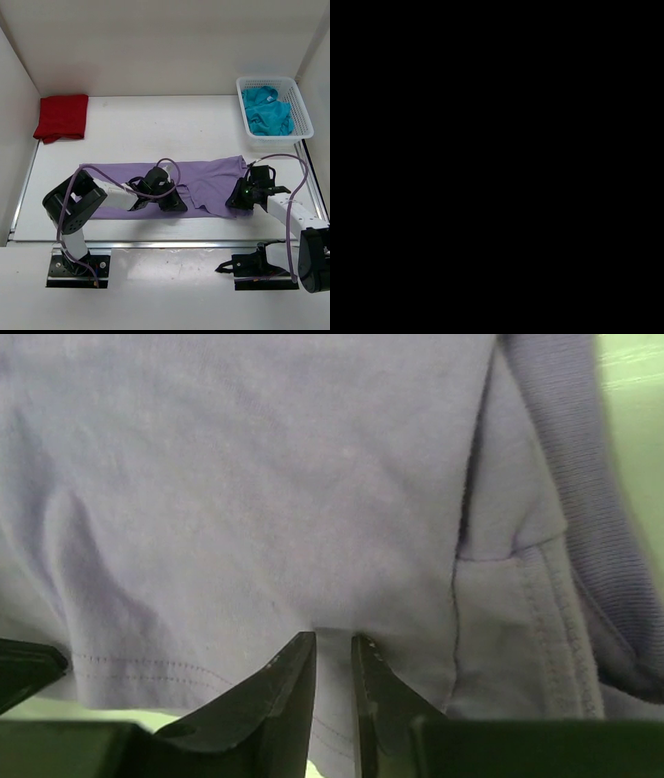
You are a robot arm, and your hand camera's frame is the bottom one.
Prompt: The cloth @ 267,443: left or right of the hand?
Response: Left

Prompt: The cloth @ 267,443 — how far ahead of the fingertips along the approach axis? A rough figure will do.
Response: Roughly 3 cm

